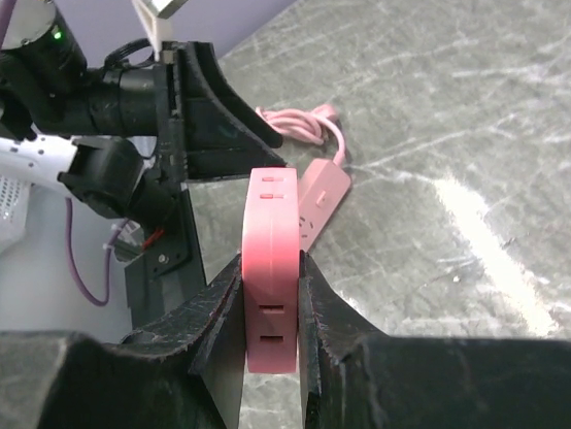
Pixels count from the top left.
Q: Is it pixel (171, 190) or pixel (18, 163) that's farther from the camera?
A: pixel (171, 190)
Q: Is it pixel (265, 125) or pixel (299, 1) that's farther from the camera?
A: pixel (299, 1)
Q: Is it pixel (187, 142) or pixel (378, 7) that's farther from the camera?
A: pixel (378, 7)
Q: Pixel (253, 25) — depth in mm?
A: 715 mm
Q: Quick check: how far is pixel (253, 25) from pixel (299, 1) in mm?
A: 105 mm
